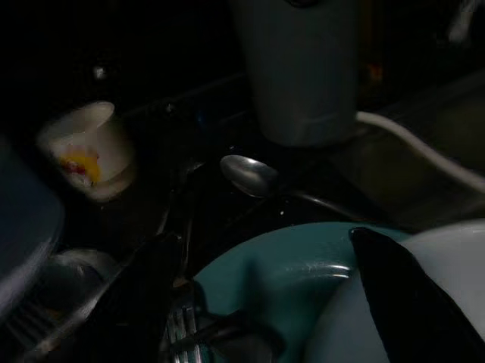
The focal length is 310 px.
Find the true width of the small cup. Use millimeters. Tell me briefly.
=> 73 mm or so.
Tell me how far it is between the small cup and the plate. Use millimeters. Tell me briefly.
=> It's about 227 mm.
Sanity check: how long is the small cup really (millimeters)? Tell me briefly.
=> 110 mm or so.
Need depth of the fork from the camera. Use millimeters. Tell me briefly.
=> Approximately 182 mm.
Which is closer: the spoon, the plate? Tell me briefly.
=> The closer one is the plate.
